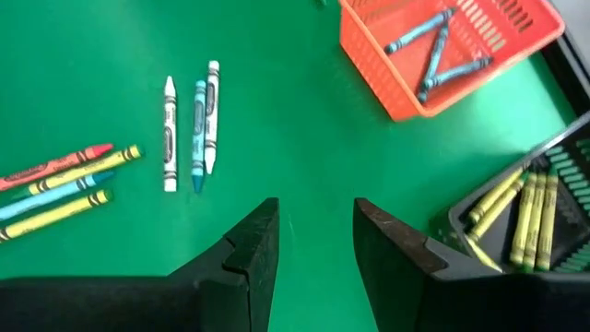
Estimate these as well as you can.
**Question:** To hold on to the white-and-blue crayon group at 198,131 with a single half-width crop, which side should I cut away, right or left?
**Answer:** right

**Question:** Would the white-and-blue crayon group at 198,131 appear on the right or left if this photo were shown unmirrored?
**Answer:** left

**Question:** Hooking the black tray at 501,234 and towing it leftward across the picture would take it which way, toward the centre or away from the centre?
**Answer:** toward the centre

